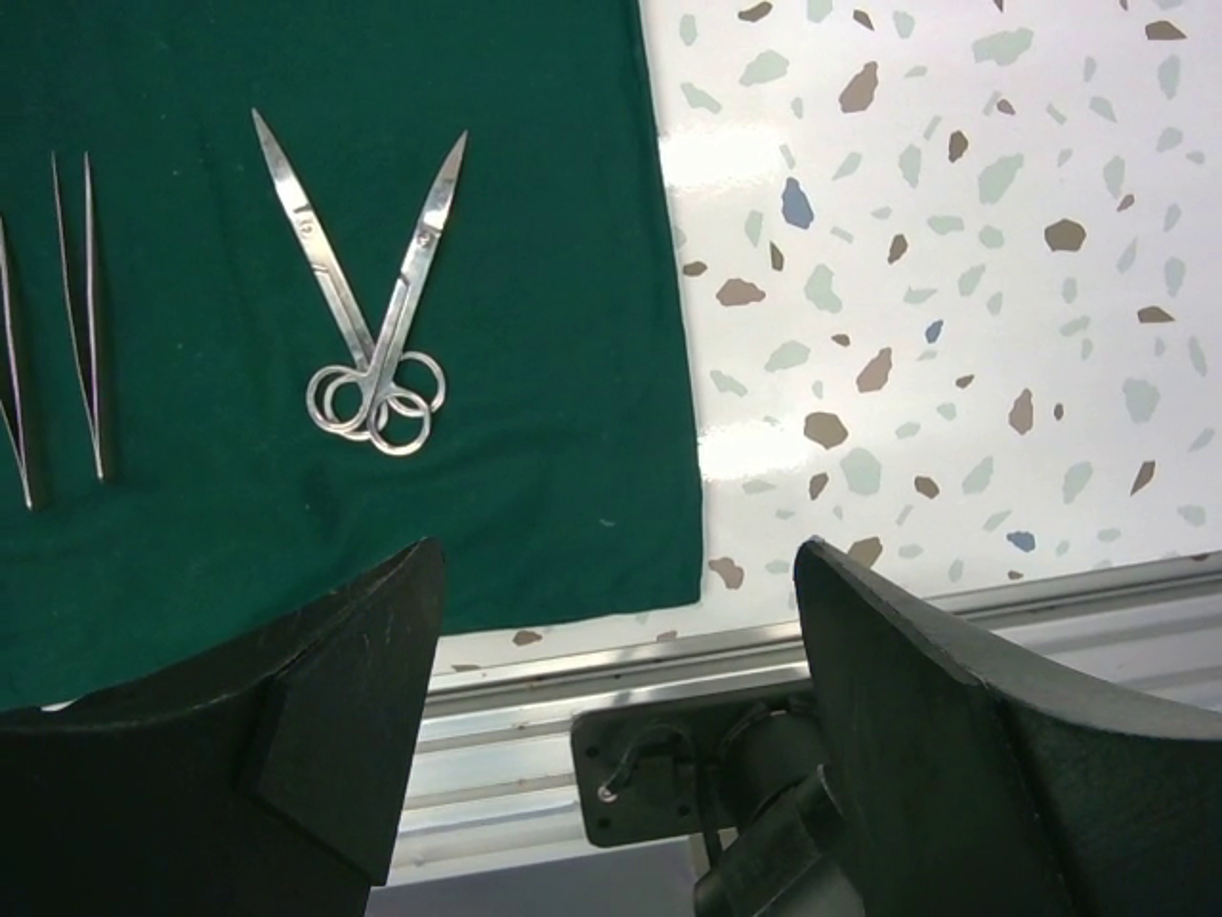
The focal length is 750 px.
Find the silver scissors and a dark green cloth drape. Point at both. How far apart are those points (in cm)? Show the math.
Silver scissors: pixel (375, 358), depth: about 31.9 cm
Dark green cloth drape: pixel (554, 482), depth: about 33.7 cm
Offset across the image: about 9.2 cm
Depth offset = 33.7 - 31.9 = 1.8 cm
Total distance = sqrt(offset across the image^2 + depth offset^2) = sqrt(9.2^2 + 1.8^2) = 9.4 cm
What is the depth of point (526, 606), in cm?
34.7
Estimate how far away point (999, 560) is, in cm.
36.4
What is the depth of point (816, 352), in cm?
33.6
